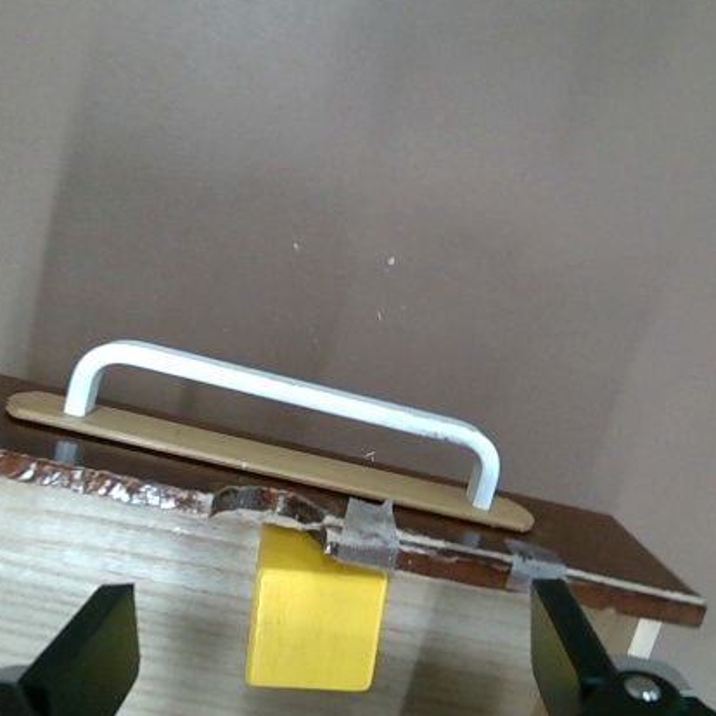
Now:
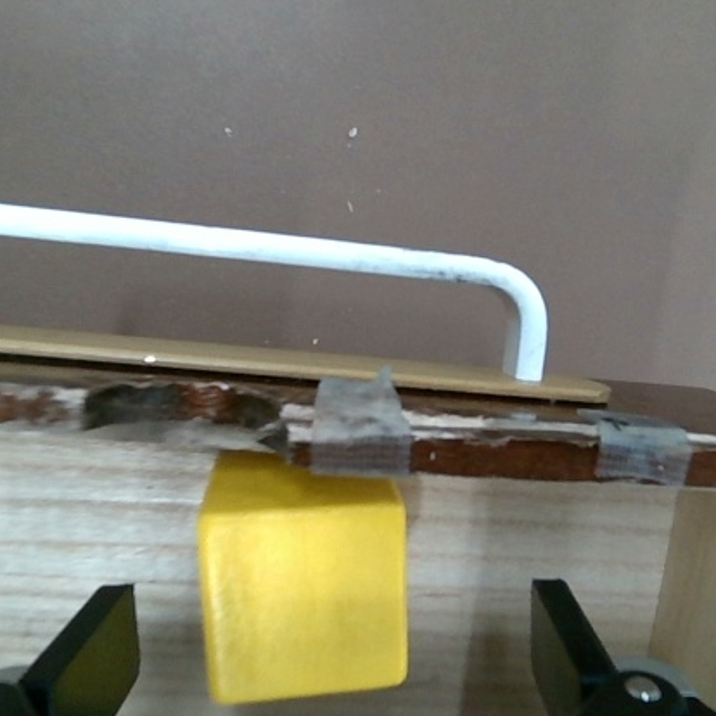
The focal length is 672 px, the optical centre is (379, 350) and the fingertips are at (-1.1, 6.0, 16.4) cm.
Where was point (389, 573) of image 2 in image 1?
[370, 621]
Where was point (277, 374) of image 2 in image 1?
[321, 486]
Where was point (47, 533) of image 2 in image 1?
[140, 548]
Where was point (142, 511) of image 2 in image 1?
[206, 543]
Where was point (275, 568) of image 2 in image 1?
[300, 607]
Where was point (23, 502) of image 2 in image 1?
[128, 525]
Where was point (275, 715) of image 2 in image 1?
[271, 694]
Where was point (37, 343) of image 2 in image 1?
[174, 444]
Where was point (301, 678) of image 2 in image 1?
[303, 677]
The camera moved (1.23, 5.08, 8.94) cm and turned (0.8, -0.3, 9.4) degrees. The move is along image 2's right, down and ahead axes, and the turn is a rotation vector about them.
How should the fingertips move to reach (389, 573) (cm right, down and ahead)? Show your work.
Match in image 1: (370, 621)
Lens distortion: small
Corrected for the turn = (370, 621) rotated by (-0.8, 0.3, -9.4) degrees = (419, 629)
Parallax in y = 629 - 573 = 56 px
Pixels from centre = 629 - 350 = 279 px
Depth = (focal length · move down - pixels from centre · move ahead) / parallax = (672 · 5.08 - 279 · 8.94) / 56 = (3413.76 - 2494.26) / 56 = 919.5 / 56 = 16.4 cm
Right of the camera = (x - centre x) · depth / focal length = (389 - 379) · 16.4 / 672 = 0.2 cm
Down from the camera = (y - centre y) · depth / focal length = (573 - 350) · 16.4 / 672 = 5.4 cm
Offset = (right, down, depth) - fingertips = (0.2, 5.4, 16.4) - (-1.1, 6.0, 16.4) = (1.3, -0.6, 0.0) cm
Is that point where the fingertips would close? yes
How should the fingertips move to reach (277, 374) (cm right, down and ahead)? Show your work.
Match in image 1: (321, 486)
Lens distortion: small
Corrected for the turn = (321, 486) rotated by (-0.8, 0.3, -9.4) degrees = (348, 503)
Parallax in y = 503 - 374 = 129 px
Pixels from centre = 503 - 350 = 153 px
Depth = (focal length · move down - pixels from centre · move ahead) / parallax = (672 · 5.08 - 153 · 8.94) / 129 = (3413.76 - 1367.82) / 129 = 2045.94 / 129 = 15.9 cm
Right of the camera = (x - centre x) · depth / focal length = (277 - 379) · 15.9 / 672 = -2.4 cm
Down from the camera = (y - centre y) · depth / focal length = (374 - 350) · 15.9 / 672 = 0.6 cm
Offset = (right, down, depth) - fingertips = (-2.4, 0.6, 15.9) - (-1.1, 6.0, 16.4) = (-1.3, -5.4, -0.5) cm
Is that point where the fingertips would close? no
